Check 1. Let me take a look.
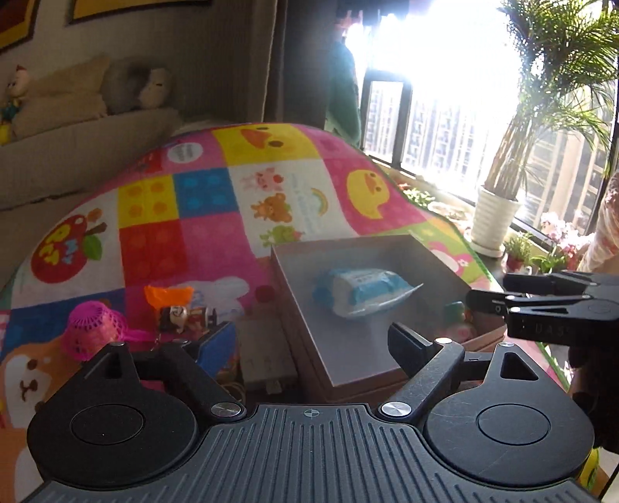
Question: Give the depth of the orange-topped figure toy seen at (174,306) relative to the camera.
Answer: ~0.9 ft.

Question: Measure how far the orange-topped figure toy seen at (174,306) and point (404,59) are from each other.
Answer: ~9.6 ft.

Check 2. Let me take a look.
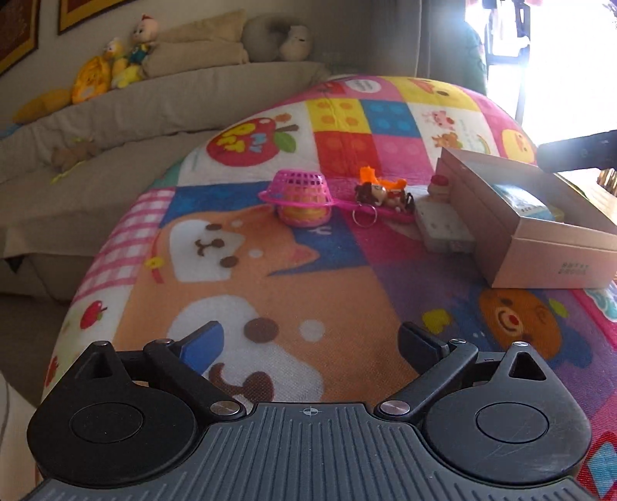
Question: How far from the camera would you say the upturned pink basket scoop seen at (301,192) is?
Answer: ~0.9 ft.

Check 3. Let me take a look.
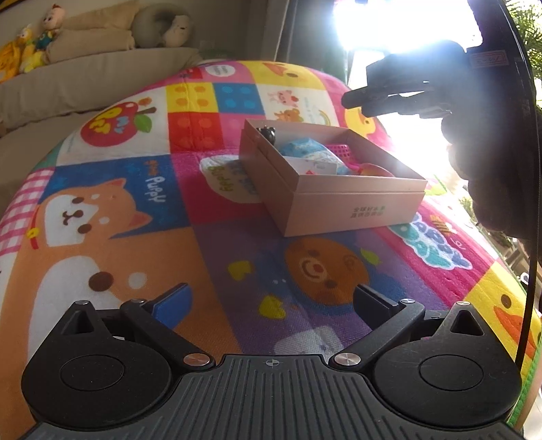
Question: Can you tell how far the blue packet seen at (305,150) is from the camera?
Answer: ~1.1 ft.

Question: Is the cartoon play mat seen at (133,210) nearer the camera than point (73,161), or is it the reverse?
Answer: The cartoon play mat seen at (133,210).

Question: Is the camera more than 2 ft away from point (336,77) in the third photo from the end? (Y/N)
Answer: Y.

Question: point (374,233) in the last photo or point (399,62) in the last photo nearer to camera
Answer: Point (399,62) in the last photo.

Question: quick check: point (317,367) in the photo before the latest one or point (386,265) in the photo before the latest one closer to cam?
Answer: Point (317,367) in the photo before the latest one.

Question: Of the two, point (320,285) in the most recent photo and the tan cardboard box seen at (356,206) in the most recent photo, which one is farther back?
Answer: The tan cardboard box seen at (356,206) in the most recent photo.

